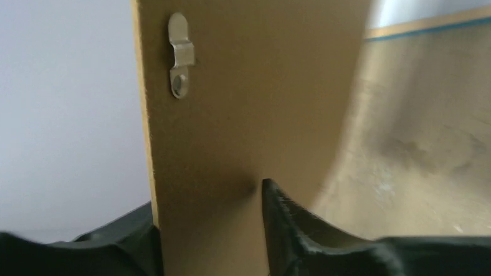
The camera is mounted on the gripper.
<question>from the fingertips, is the brown backing board at (252, 126) under 0.02 m away
[1] Yes
[2] No</question>
<answer>2</answer>
<question>Is the small metal clip positioned less than 0.2 m from the arm's fingertips?
[1] No
[2] Yes</question>
<answer>2</answer>
